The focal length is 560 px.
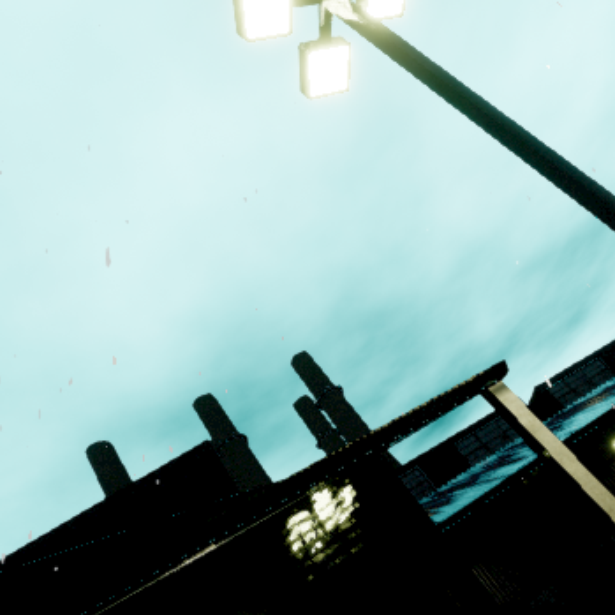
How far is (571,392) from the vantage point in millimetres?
25834

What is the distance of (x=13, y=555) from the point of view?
41.3ft

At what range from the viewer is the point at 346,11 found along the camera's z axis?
765 centimetres

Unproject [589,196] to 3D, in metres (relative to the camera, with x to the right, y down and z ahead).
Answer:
(2.64, -1.01, 5.10)

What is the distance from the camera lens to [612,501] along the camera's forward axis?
6291mm

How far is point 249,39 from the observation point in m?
7.85

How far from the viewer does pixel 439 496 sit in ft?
55.5

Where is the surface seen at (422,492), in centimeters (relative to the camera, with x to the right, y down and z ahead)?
(485, 783, 2232)

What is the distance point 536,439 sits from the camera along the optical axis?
6.99m

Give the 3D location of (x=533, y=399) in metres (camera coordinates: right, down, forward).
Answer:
(11.31, 4.60, 26.32)

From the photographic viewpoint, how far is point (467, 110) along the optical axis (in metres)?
6.22

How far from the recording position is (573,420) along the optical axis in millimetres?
16327
